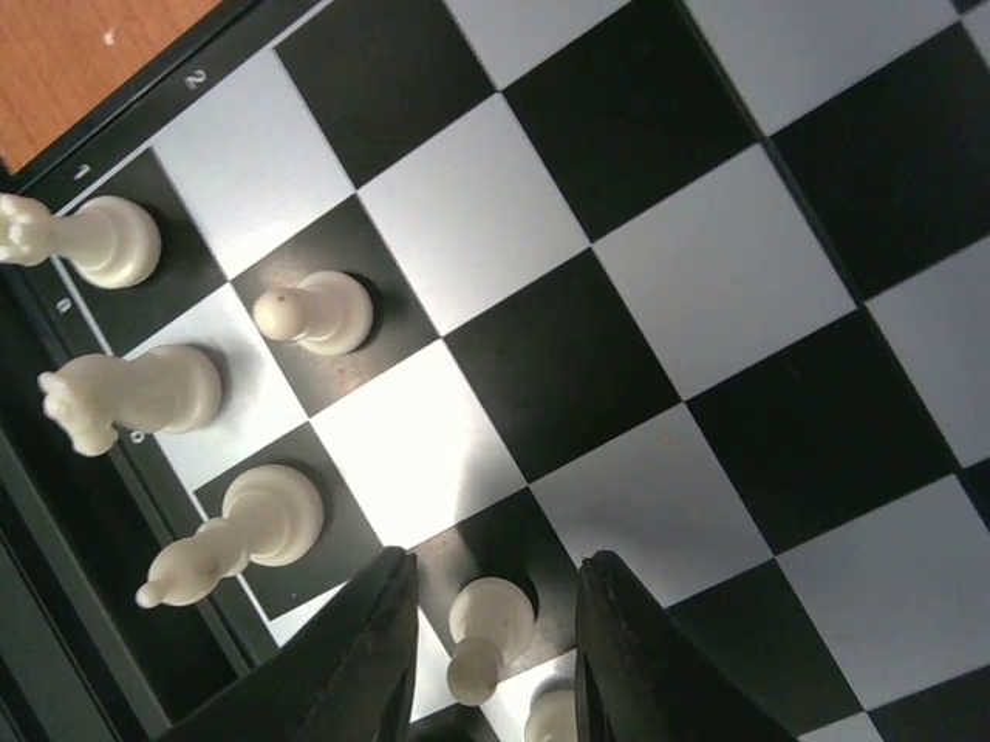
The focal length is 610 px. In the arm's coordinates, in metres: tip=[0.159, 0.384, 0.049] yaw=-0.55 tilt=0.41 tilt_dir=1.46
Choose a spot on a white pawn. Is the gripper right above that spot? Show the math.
White pawn: at (492, 622)
Where the gripper would land: (520, 543)
Gap right in the image ≈ -0.004 m
Gap up in the image ≈ -0.013 m
Image right, in the arm's axes = (cos(yaw), sin(yaw)) = (cos(-0.55), sin(-0.55)) = (0.853, -0.523)
Image up, in the arm's axes = (-sin(yaw), cos(yaw)) = (0.523, 0.853)
Move = gap right × image right + gap up × image up = -0.004 × (0.853, -0.523) + (-0.013) × (0.523, 0.853) = (-0.010, -0.009) m
New position = tip + move = (0.159, 0.384) + (-0.010, -0.009) = (0.149, 0.375) m
Length of the move = √((-0.010)² + (-0.009)²) = 0.013 m
Lined up (within 0.02 m)? 0.013 < 0.02, so yes
